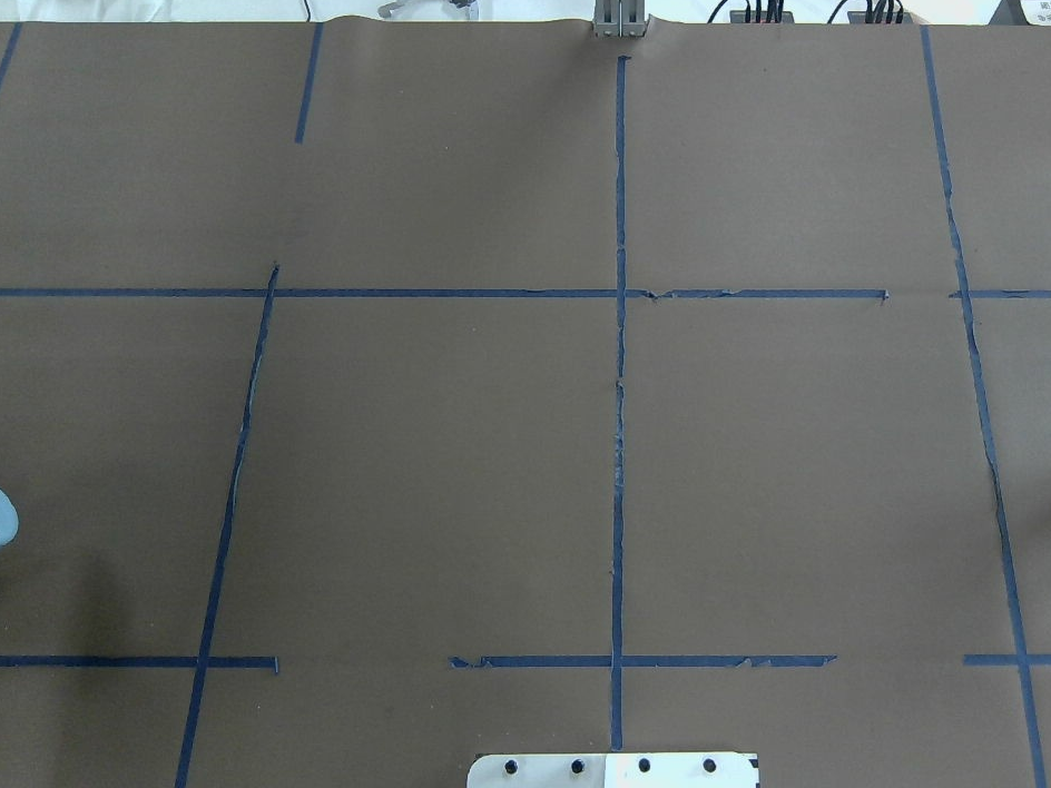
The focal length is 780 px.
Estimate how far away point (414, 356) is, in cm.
86.6
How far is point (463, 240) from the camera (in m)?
0.926
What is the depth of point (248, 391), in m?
0.851
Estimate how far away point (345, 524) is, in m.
0.799
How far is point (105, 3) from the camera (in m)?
1.157
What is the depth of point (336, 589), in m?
0.775
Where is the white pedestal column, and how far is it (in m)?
(553, 769), 0.708 m
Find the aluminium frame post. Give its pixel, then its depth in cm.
(618, 11), 99.1 cm
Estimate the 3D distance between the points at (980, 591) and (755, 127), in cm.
60.1
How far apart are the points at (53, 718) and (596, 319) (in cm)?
65.3
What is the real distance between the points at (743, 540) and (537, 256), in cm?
40.1
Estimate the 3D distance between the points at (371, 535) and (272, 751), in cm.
21.2
